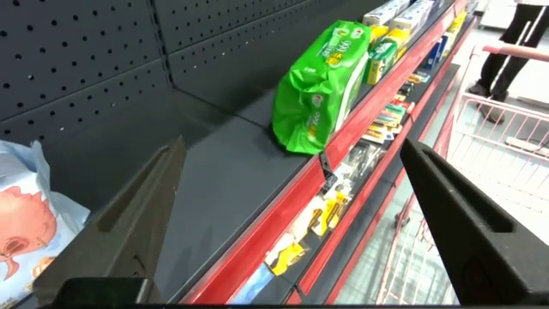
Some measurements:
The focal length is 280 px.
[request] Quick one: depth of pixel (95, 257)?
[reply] 7.4 cm
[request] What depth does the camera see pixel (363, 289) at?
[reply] 116.4 cm
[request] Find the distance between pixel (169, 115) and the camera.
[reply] 45.4 cm
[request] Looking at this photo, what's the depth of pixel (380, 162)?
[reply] 96.6 cm
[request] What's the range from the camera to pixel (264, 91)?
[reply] 49.3 cm
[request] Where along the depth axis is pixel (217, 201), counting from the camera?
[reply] 32.0 cm
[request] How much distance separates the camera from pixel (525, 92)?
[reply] 229.0 cm
